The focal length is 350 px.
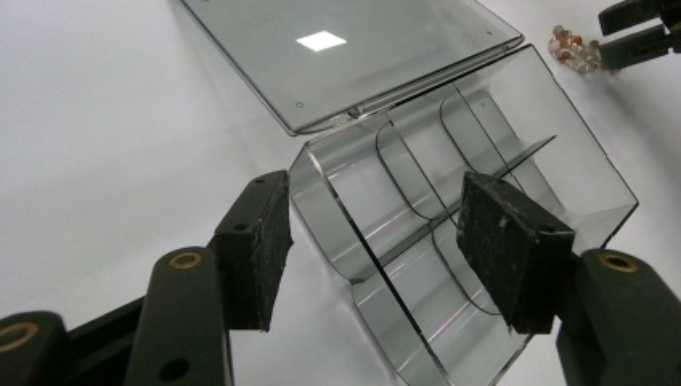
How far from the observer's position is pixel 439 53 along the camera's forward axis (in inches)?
10.04

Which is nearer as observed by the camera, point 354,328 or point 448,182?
point 354,328

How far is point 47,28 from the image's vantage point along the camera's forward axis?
160 millimetres

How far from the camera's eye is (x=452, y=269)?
7.88 inches

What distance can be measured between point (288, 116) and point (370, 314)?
102mm

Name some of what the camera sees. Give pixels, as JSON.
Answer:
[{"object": "bracelet", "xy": [575, 50]}]

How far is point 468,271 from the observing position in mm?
204

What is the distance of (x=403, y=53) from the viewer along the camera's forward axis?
0.240 metres

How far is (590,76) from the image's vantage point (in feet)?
1.083

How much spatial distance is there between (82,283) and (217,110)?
96 mm

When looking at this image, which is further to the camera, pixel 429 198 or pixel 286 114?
pixel 429 198

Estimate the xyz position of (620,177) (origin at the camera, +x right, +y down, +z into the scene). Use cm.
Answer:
(17.4, -1.0, 21.4)

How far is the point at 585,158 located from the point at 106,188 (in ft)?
0.890

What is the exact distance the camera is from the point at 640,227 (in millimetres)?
289

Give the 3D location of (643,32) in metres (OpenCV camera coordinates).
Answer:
(0.230, -0.122, 0.264)

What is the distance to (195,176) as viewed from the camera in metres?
0.163

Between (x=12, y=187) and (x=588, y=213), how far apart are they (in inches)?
12.48

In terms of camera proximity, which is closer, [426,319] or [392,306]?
[392,306]
